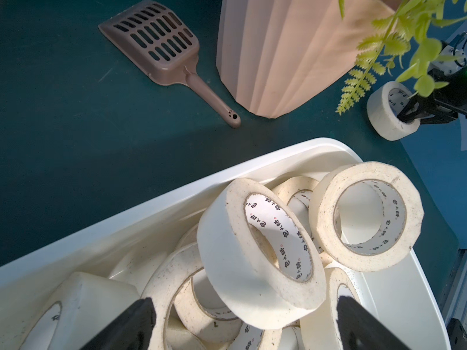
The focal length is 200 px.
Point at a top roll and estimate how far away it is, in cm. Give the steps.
Location: (383, 248)
Edges: (311, 226), (422, 207)
Size in the image = √((422 − 311)² + (226 − 207)²) = 113 px
Actual size ≈ 12.1 cm
Depth = focal length × actual size / size in the image = 200 × 12.1 / 113 = 21.4 cm
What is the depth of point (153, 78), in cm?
23.7
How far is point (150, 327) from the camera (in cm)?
8.9
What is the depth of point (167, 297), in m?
0.134
